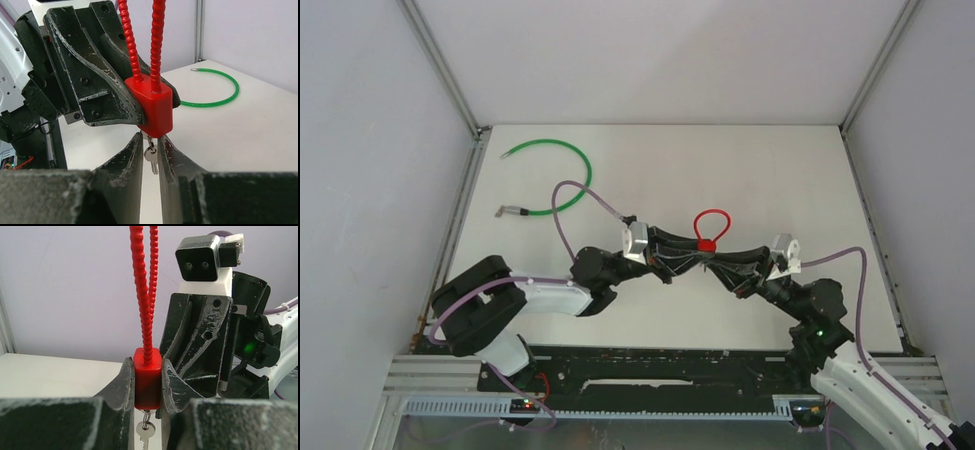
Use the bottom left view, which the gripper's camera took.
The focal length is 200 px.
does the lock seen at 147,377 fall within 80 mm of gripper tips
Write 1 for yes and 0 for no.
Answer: 1
